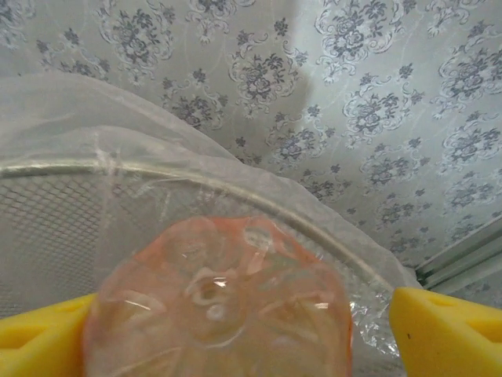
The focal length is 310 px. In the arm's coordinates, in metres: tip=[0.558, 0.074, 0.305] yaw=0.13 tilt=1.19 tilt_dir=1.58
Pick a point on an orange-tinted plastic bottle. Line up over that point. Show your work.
Orange-tinted plastic bottle: at (216, 302)
Going straight down, the gripper lands at: (255, 304)
Offset right in the picture: about -0.014 m
Offset up in the picture: about -0.003 m
Picture right, in the arm's axes = (cos(yaw), sin(yaw)) = (cos(0.13), sin(0.13)) = (0.992, 0.130)
Picture up, in the arm's axes = (-sin(yaw), cos(yaw)) = (-0.130, 0.992)
Move = offset right * picture right + offset up * picture up = -0.014 * (0.992, 0.130) + (-0.003) * (-0.130, 0.992) = (-0.013, -0.005) m
Target = tip + move = (0.558, 0.074) + (-0.013, -0.005) = (0.545, 0.069) m
Distance to move = sqrt((-0.013)^2 + (-0.005)^2) = 0.014 m
Lined up already (within 0.02 m)? 0.014 < 0.02, so yes
